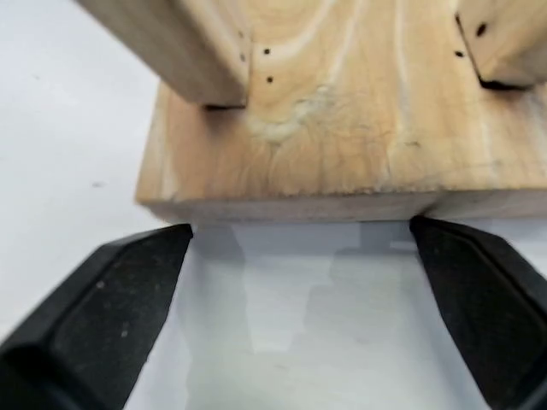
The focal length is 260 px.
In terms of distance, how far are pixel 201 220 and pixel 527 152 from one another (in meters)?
0.102

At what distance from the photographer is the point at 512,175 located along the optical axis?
6.7 cm

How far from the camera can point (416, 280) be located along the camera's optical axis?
0.310 feet

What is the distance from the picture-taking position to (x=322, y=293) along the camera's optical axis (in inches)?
3.77

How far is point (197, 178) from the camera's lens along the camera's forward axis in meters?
0.074

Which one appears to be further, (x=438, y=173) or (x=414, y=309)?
(x=414, y=309)

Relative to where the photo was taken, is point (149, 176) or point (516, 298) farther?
point (149, 176)

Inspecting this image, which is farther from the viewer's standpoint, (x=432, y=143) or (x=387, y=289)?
(x=387, y=289)

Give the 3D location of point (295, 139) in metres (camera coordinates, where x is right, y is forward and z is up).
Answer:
(0.005, 0.072, 0.022)

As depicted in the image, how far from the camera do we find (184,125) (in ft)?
0.259

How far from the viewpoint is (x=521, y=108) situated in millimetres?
69

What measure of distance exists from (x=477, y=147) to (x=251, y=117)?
61 millimetres

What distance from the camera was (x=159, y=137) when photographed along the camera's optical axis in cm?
8.0

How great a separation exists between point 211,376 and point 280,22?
0.120 meters

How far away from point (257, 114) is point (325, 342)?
79mm

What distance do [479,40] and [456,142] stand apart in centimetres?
3.5

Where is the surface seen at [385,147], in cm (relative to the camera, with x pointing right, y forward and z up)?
(2.8, 6.9, 1.9)

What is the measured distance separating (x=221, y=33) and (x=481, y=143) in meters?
0.071

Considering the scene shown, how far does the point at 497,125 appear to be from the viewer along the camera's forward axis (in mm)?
68

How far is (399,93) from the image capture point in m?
0.072

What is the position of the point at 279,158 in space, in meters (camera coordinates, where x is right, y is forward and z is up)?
(0.000, 0.071, 0.017)
